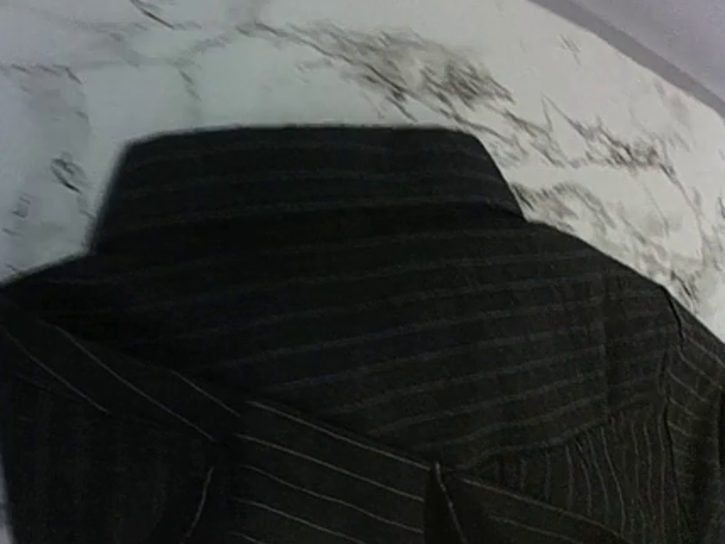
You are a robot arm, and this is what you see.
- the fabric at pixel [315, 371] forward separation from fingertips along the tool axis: 8.5 centimeters
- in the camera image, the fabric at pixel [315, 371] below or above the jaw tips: above
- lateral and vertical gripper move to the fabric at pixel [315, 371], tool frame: 0.3 centimeters to the left and 4.3 centimeters down
